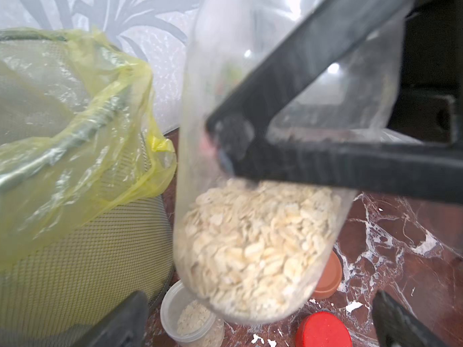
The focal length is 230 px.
how far left or right do the fingers have to go to be in line with the brown lid at column 328, row 282
(in meters) Roughly is fine.
right: 0.10

How far must the jaws travel forward to reach the level of the brown lid at column 328, row 282 (meters)? Roughly is fine.
0.18

